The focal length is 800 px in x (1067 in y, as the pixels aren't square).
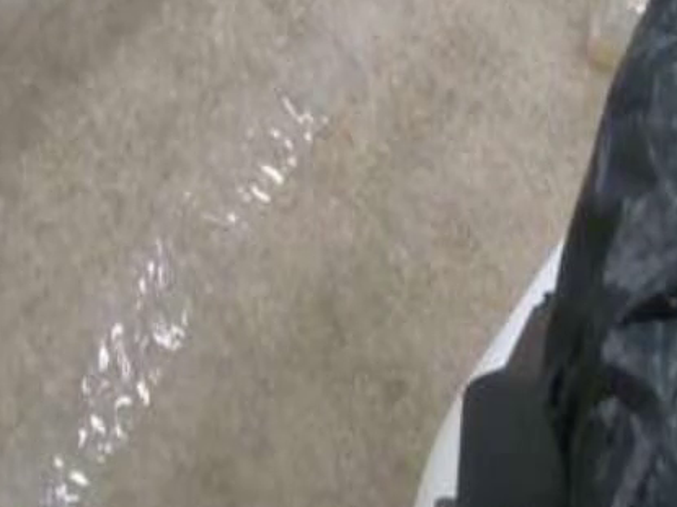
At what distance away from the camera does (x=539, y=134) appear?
615 mm

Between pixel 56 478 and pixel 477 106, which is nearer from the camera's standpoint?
pixel 56 478

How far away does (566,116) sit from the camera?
0.629 m

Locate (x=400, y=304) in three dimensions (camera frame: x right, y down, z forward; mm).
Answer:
(40, 24, 520)

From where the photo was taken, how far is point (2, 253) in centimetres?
48.8

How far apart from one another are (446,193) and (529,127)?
0.094 metres

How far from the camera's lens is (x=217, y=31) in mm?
594

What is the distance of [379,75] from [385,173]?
6.9 cm

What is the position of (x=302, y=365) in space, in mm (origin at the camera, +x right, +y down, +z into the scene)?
(-20, 50, 487)

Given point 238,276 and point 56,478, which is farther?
point 238,276

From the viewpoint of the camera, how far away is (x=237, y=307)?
49.8 cm

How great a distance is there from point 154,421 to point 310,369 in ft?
0.292

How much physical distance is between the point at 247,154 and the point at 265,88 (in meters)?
0.047

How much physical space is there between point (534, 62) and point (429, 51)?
0.089 meters

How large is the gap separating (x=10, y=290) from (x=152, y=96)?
13.4 cm

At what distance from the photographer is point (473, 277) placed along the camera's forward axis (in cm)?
54.2

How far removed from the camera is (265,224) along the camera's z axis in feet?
1.734

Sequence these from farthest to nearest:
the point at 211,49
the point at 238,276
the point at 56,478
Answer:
the point at 211,49, the point at 238,276, the point at 56,478

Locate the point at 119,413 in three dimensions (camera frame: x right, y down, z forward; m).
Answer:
(-0.114, 0.065, 0.457)

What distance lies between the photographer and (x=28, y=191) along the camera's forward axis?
51.0cm

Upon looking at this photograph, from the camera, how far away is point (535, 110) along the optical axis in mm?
625

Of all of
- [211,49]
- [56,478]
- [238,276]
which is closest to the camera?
[56,478]
